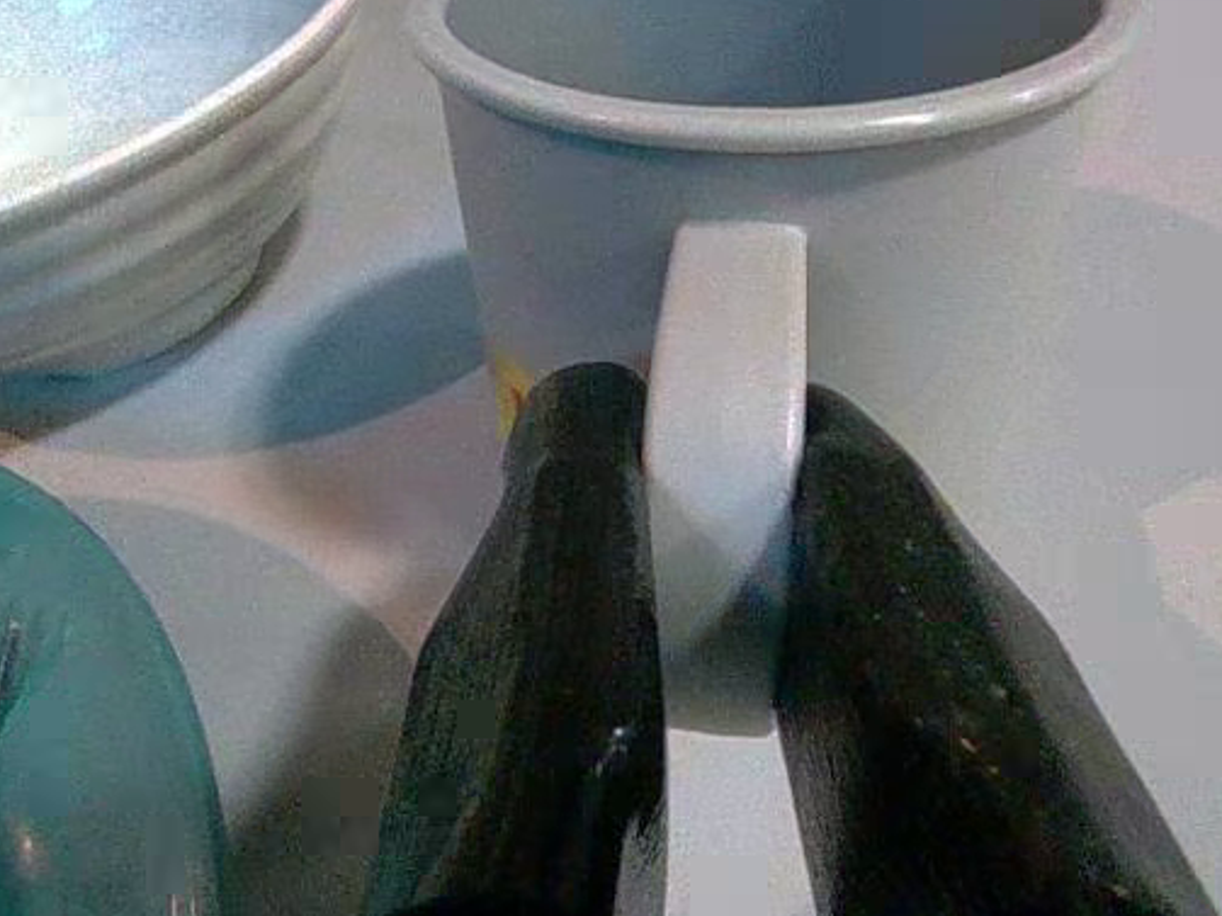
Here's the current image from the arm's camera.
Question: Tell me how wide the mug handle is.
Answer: 1.1 centimetres.

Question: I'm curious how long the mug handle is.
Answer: 4.5 centimetres.

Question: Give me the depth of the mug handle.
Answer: 7.9 centimetres.

